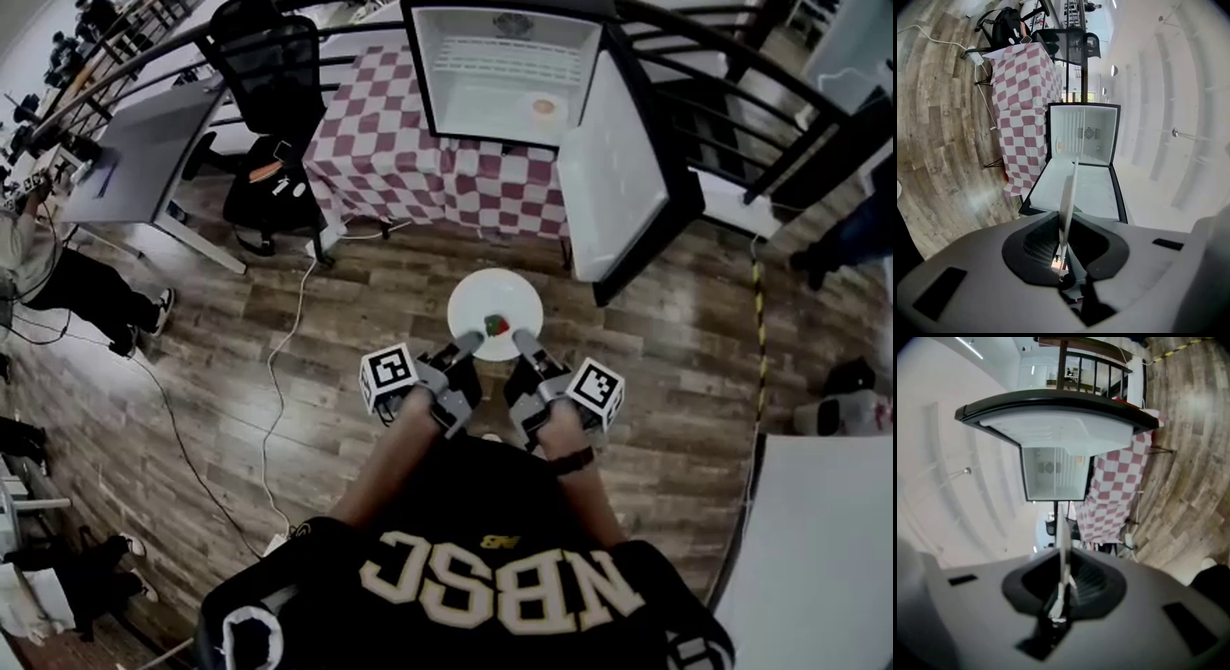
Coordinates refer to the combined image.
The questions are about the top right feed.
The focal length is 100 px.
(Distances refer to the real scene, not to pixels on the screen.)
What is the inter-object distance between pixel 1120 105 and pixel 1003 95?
0.733 meters

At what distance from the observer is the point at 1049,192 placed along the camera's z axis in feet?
1.489

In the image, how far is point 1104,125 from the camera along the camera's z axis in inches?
28.39

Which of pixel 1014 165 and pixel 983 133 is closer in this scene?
pixel 1014 165

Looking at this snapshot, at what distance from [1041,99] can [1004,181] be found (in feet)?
3.785

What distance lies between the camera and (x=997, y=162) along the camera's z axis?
101.6 centimetres

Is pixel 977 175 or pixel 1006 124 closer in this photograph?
pixel 1006 124

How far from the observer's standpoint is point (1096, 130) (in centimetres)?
75.3

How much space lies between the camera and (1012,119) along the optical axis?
538 millimetres

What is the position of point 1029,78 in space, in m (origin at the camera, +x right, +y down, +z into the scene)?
(-0.198, -0.510, 0.434)

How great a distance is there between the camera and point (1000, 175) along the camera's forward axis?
112.9cm

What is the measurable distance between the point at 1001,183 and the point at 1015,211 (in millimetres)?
633

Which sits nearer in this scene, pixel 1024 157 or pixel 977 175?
pixel 1024 157

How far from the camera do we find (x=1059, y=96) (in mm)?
870

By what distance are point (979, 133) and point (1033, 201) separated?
0.939 meters

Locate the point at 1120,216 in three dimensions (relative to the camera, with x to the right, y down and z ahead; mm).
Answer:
(230, 205, 340)

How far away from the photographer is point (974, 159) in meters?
0.762

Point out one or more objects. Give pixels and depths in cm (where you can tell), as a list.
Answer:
- fridge (1084, 133): 77.1 cm
- plate (1067, 199)
